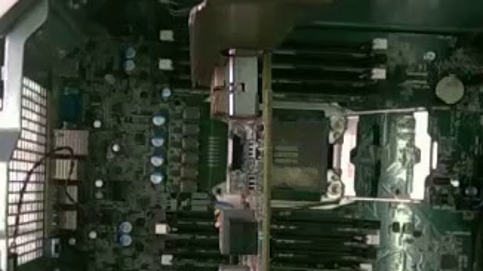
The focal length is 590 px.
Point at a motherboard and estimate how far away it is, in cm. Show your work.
Position in the image: (377, 120)
Endpoints: (59, 233), (470, 224)
Span in pixels = sqrt((470 - 59)**2 + (233 - 224)**2) = 411 px
Physical span ~ 29.5 cm
Distance = focal length * physical span / span in pixels = 590 * 29.5 / 411 = 42.3 cm
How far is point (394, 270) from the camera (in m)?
0.422
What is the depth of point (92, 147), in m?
0.423
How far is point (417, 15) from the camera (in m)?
0.374
